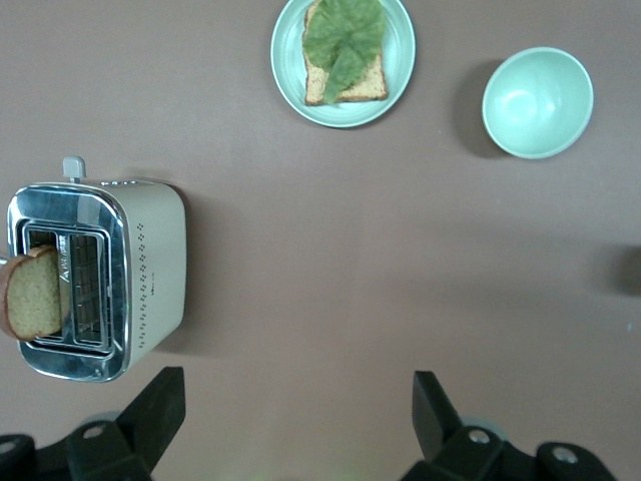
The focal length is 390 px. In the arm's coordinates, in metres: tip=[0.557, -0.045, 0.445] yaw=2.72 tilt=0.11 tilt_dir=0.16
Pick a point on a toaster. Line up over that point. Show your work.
Toaster: pixel (116, 232)
Where the gripper would land: (344, 241)
Offset right in the picture ≈ -0.255 m
Offset up in the picture ≈ 0.038 m
Picture right, in the arm's axes = (cos(yaw), sin(yaw)) = (cos(2.72), sin(2.72)) = (-0.912, 0.409)
Picture up, in the arm's axes = (-sin(yaw), cos(yaw)) = (-0.409, -0.912)
Move = offset right × picture right + offset up × picture up = -0.255 × (-0.912, 0.409) + 0.038 × (-0.409, -0.912) = (0.217, -0.139) m
Goal = tip + move = (0.557, -0.045) + (0.217, -0.139) = (0.774, -0.184) m
Length of the move = √(0.217² + (-0.139)²) = 0.258 m
Lined up to begin with (within 0.02 m)? 0.258 ≥ 0.02, so no
